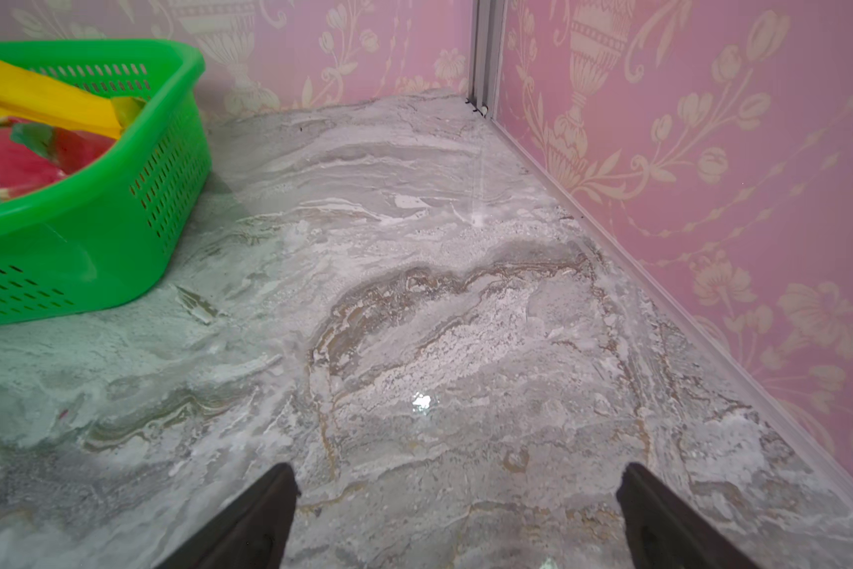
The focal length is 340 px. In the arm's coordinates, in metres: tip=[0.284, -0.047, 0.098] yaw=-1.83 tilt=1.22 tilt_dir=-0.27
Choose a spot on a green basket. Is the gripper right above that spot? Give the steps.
Green basket: pixel (106, 217)
Where the gripper would land: (452, 541)
Gap right in the picture ≈ -0.208 m
Gap up in the picture ≈ 0.137 m
Picture right, in the arm's axes = (cos(yaw), sin(yaw)) = (cos(-1.83), sin(-1.83)) = (-0.256, -0.967)
Picture up, in the arm's axes = (-sin(yaw), cos(yaw)) = (0.967, -0.256)
Move = gap right · picture right + gap up · picture up = -0.208 · (-0.256, -0.967) + 0.137 · (0.967, -0.256) = (0.186, 0.166) m
Target = tip + move = (0.284, -0.047) + (0.186, 0.166) = (0.470, 0.119) m
Distance to move = √(0.186² + 0.166²) = 0.249 m
Lined up (within 0.02 m)? 0.249 ≥ 0.02, so no
